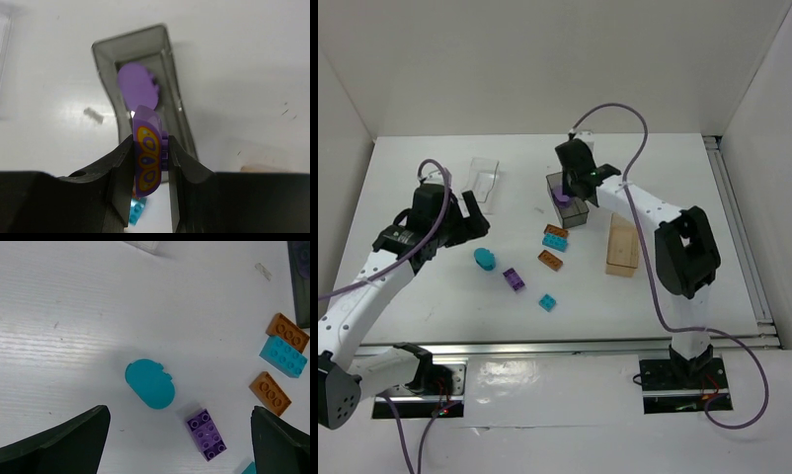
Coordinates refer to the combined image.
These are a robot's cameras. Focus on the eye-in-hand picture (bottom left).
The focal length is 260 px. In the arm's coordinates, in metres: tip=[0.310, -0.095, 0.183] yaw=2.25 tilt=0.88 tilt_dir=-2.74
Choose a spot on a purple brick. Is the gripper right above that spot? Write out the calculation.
Purple brick: at (207, 433)
Where the gripper would land: (138, 393)
Gap right in the image ~ 0.088 m
Gap up in the image ~ -0.053 m
Image right, in the arm's axes = (cos(yaw), sin(yaw)) = (cos(2.25), sin(2.25)) = (-0.628, 0.778)
Image up, in the arm's axes = (-sin(yaw), cos(yaw)) = (-0.778, -0.628)
Move = gap right * image right + gap up * image up = 0.088 * (-0.628, 0.778) + (-0.053) * (-0.778, -0.628) = (-0.014, 0.102) m
New position = tip + move = (0.310, -0.095) + (-0.014, 0.102) = (0.296, 0.007) m
Distance to move = sqrt((-0.014)**2 + 0.102**2) = 0.103 m
Lined up (within 0.02 m)? 0.103 >= 0.02, so no
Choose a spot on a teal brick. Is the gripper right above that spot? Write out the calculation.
Teal brick: at (283, 356)
Where the gripper would land: (138, 393)
Gap right in the image ~ 0.197 m
Gap up in the image ~ 0.048 m
Image right, in the arm's axes = (cos(yaw), sin(yaw)) = (cos(2.25), sin(2.25)) = (-0.628, 0.778)
Image up, in the arm's axes = (-sin(yaw), cos(yaw)) = (-0.778, -0.628)
Move = gap right * image right + gap up * image up = 0.197 * (-0.628, 0.778) + 0.048 * (-0.778, -0.628) = (-0.161, 0.123) m
New position = tip + move = (0.310, -0.095) + (-0.161, 0.123) = (0.149, 0.028) m
Distance to move = sqrt((-0.161)**2 + 0.123**2) = 0.203 m
Lined up (within 0.02 m)? 0.203 >= 0.02, so no
